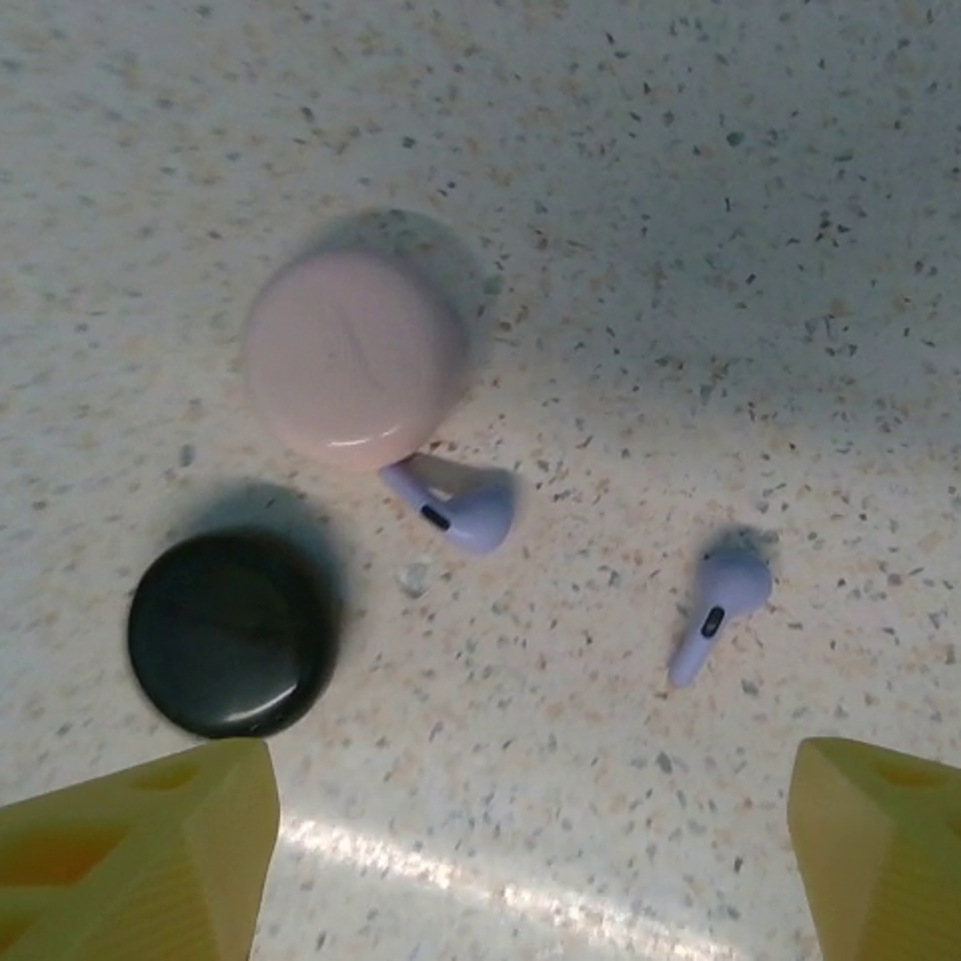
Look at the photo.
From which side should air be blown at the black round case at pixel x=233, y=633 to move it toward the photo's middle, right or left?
left
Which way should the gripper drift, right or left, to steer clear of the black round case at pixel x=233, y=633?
right
